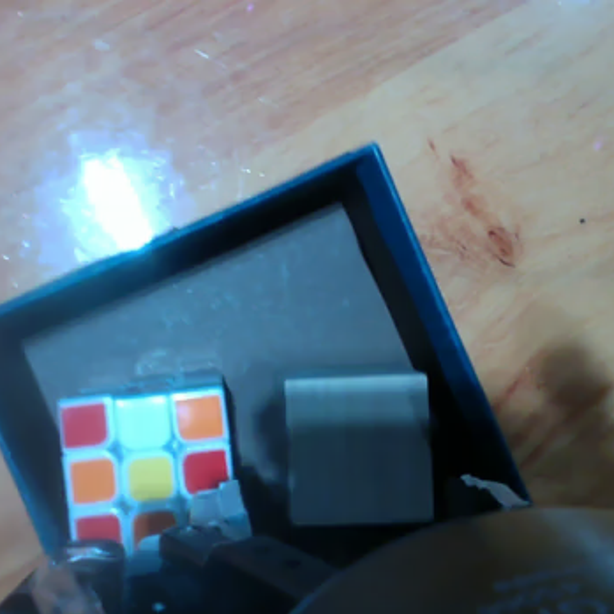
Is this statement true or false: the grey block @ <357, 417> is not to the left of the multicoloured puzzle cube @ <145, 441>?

True.

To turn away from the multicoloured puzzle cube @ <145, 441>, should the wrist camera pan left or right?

Right.

